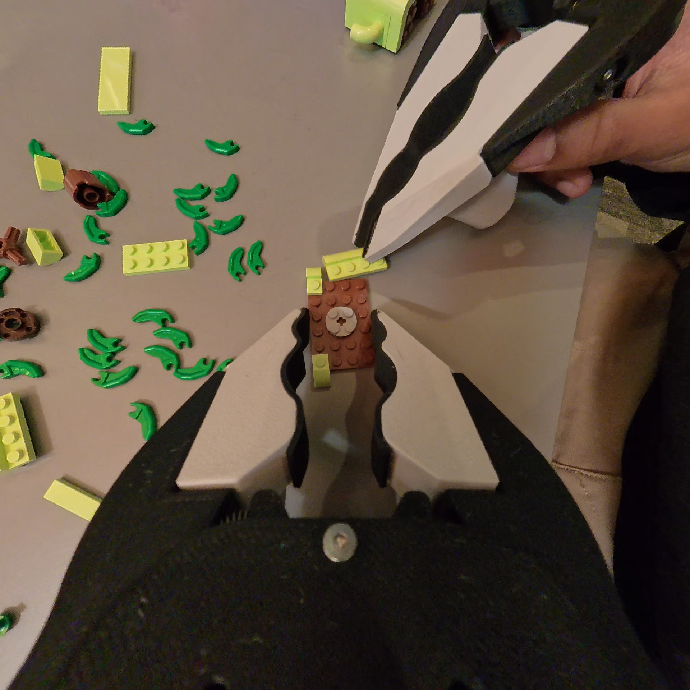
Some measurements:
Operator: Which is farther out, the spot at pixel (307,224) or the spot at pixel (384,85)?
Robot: The spot at pixel (384,85)
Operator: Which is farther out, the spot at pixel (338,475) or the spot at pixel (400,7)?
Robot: The spot at pixel (400,7)
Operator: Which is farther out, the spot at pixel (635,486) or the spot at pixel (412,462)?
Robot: The spot at pixel (635,486)
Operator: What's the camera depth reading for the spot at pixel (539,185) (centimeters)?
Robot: 18.2 centimeters
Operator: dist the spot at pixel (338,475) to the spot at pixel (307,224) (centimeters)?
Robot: 13.5 centimeters
